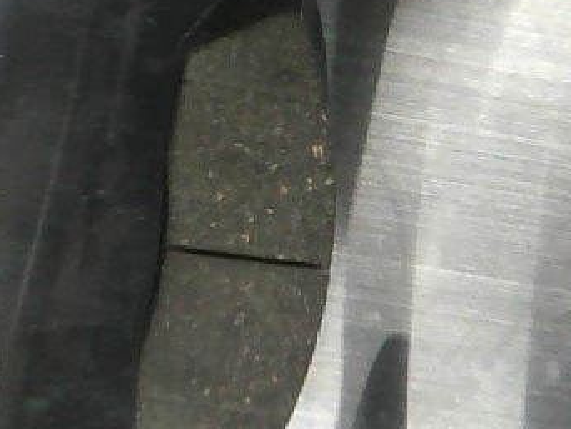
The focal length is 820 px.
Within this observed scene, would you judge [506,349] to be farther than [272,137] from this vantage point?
Yes

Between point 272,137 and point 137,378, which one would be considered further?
point 137,378

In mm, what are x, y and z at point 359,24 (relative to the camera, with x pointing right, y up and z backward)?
(16, 41, -175)

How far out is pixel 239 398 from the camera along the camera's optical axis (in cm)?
17.8

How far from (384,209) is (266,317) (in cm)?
3.6

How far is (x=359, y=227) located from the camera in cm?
18.4

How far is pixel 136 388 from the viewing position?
0.180 meters

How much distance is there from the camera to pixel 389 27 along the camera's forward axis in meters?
0.176

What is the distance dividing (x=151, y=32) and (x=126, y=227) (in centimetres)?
4.3

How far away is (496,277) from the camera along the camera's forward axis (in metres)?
0.189

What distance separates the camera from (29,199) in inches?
7.03

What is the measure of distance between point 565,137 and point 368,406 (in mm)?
75

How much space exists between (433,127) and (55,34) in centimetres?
8.4

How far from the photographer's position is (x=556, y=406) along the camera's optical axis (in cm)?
19.7

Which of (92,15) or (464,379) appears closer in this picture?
(92,15)

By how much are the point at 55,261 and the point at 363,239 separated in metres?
0.067

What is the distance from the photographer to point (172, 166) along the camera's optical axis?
16.8cm

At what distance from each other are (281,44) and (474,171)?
53 millimetres

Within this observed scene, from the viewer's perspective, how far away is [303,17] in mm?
164

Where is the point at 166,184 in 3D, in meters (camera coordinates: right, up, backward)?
(-0.025, 0.006, -0.171)

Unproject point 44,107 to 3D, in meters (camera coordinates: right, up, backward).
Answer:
(-0.051, 0.023, -0.175)
